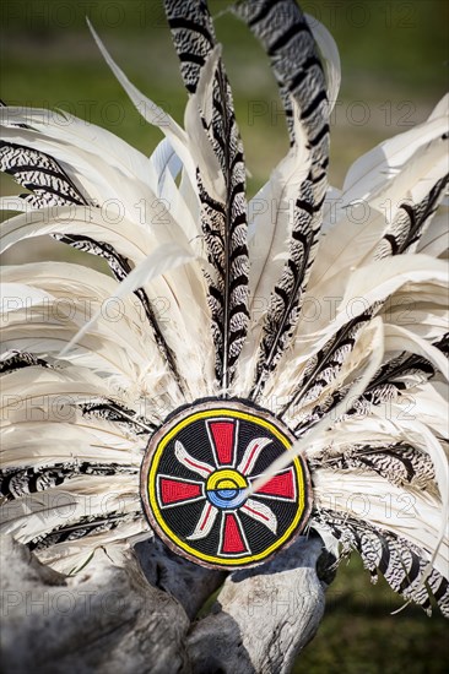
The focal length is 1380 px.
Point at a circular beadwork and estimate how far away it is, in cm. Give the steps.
Location: (221, 483)
Edges: (167, 420), (279, 548)
Size in the image = √((279 − 167)² + (548 − 420)²) = 170 px
True size ≈ 9.6 cm
Depth = focal length × true size ÷ size in the image = 1380 × 9.6 ÷ 170 = 77.9 cm
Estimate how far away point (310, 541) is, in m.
0.829
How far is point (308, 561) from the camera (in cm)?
81.3
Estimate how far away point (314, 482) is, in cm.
79.2
